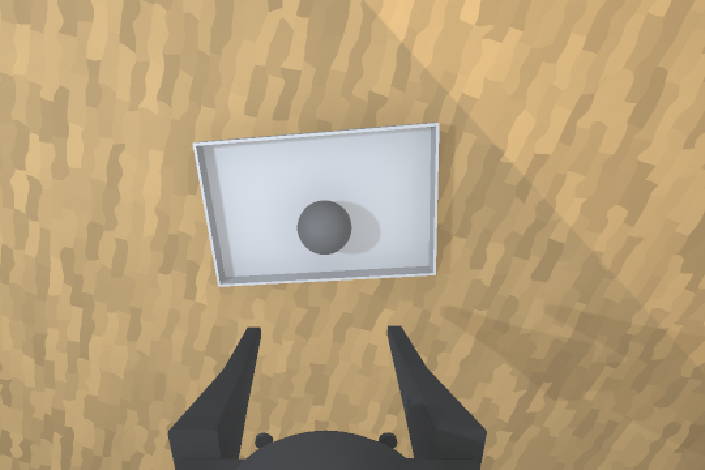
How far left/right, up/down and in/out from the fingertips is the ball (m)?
right by 0.001 metres / up by 0.022 metres / forward by 0.097 metres
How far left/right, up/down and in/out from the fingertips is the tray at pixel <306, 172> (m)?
left by 0.014 metres / up by 0.054 metres / forward by 0.140 metres
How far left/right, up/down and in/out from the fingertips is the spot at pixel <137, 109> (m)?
left by 0.148 metres / up by 0.103 metres / forward by 0.149 metres
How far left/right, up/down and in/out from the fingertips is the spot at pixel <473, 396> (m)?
right by 0.150 metres / down by 0.164 metres / forward by 0.131 metres
